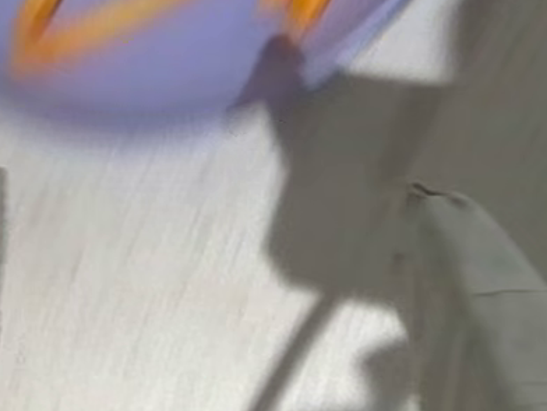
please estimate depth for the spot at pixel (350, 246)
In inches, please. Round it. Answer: The spot at pixel (350, 246) sits about 10 inches away.
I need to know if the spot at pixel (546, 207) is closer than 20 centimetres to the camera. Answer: No
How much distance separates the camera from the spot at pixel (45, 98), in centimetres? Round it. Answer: Depth: 27 centimetres.
